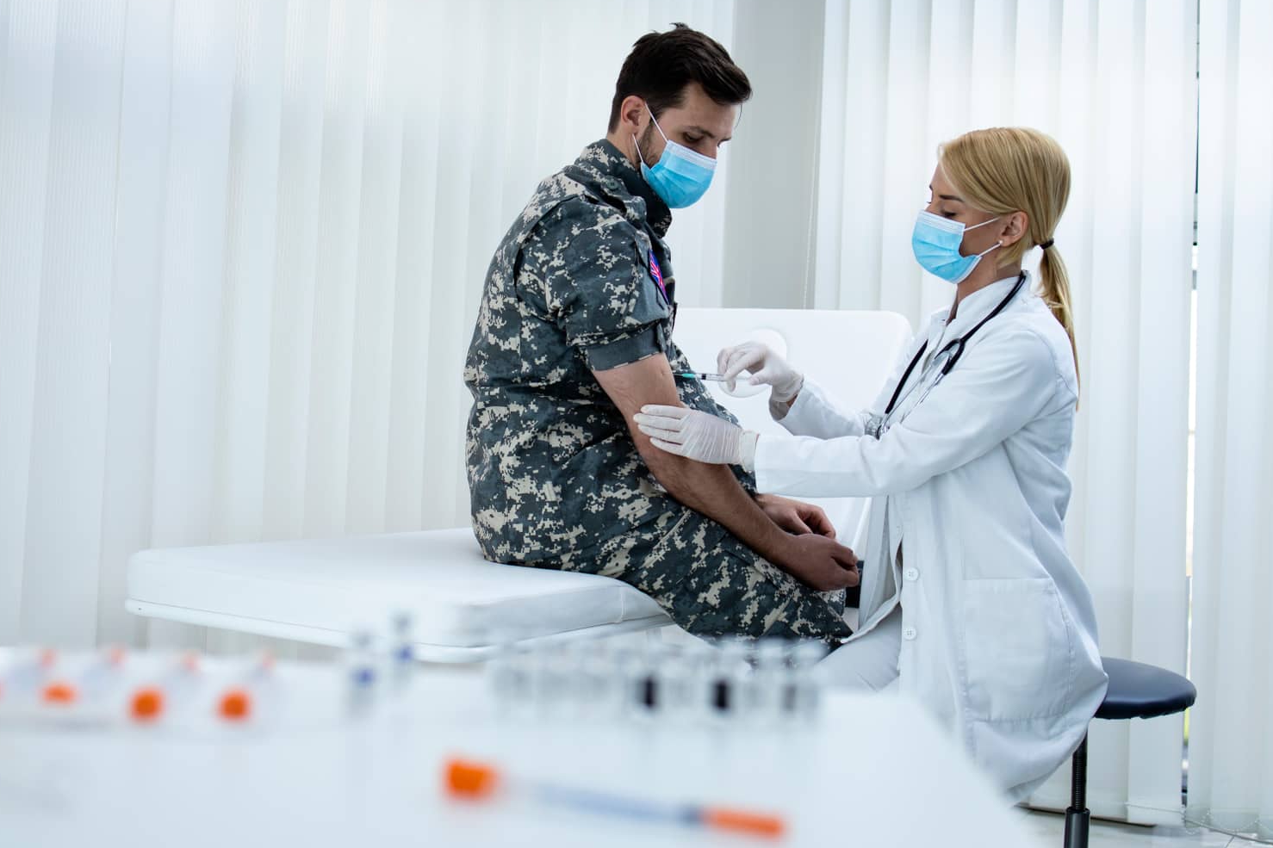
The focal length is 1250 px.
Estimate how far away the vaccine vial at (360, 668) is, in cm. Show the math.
Edge pixels: (361, 630), (361, 716)
Real span ≈ 4.1 cm
Span in the image = 716 − 630 = 86 px
Distance from the camera = focal length × real span / span in the image = 1250 × 4.1 / 86 = 59.6 cm
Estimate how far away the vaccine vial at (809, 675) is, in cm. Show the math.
Edge pixels: (812, 641), (798, 718)
Real span ≈ 3.6 cm
Span in the image = √((812 − 798)² + (718 − 641)²) = 78 px
Distance from the camera = focal length × real span / span in the image = 1250 × 3.6 / 78 = 57.7 cm
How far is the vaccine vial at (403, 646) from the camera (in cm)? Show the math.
Edge pixels: (399, 611), (399, 690)
Real span ≈ 3.8 cm
Span in the image = 690 − 611 = 79 px
Distance from the camera = focal length × real span / span in the image = 1250 × 3.8 / 79 = 60.1 cm
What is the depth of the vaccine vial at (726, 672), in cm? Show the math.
Edge pixels: (730, 637), (730, 717)
Real span ≈ 3.6 cm
Span in the image = 717 − 637 = 80 px
Distance from the camera = focal length × real span / span in the image = 1250 × 3.6 / 80 = 56.2 cm
